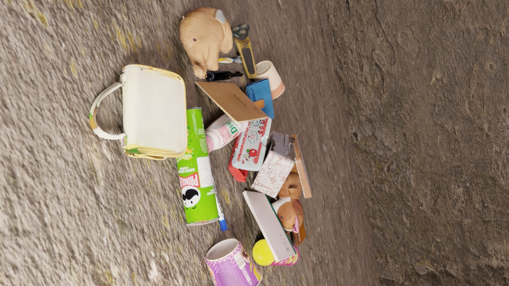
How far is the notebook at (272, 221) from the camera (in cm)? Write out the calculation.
Edges: (252, 191), (286, 258)
Physical size across the line of sight ≈ 21.5 cm
Size in pixels = √((286 - 252)² + (258 - 191)²) = 75 px
Focal length ≈ 360 px
Depth = focal length × physical size / size in pixels = 360 × 21.5 / 75 = 103.2 cm
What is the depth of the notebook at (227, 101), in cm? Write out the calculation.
Edges: (195, 82), (267, 117)
Physical size across the line of sight ≈ 21.0 cm
Size in pixels = √((267 - 195)² + (117 - 82)²) = 80 px
Depth = focal length × physical size / size in pixels = 360 × 21.0 / 80 = 94.5 cm
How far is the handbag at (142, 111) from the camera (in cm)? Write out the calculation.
Edges: (89, 111), (186, 112)
Physical size across the line of sight ≈ 17.2 cm
Size in pixels = √((186 - 89)² + (112 - 111)²) = 97 px
Depth = focal length × physical size / size in pixels = 360 × 17.2 / 97 = 63.8 cm
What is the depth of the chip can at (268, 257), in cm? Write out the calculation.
Edges: (252, 249), (298, 259)
Physical size across the line of sight ≈ 14.2 cm
Size in pixels = √((298 - 252)² + (259 - 249)²) = 47 px
Depth = focal length × physical size / size in pixels = 360 × 14.2 / 47 = 108.8 cm
